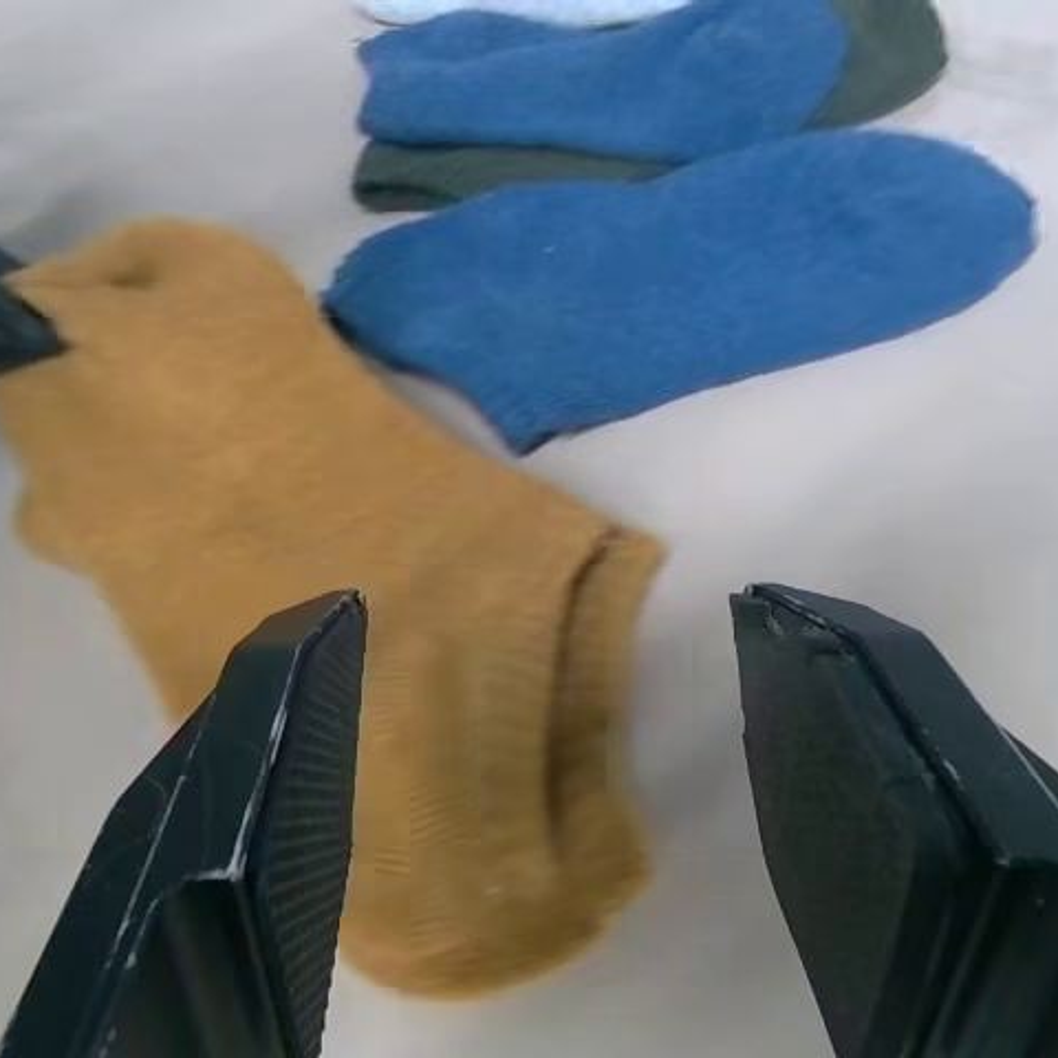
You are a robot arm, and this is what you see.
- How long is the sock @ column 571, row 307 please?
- It measures roughly 15.9cm.
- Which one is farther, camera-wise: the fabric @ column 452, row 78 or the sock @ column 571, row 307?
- Farther: the fabric
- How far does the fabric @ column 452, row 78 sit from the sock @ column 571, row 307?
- Roughly 12.4cm in a straight line.
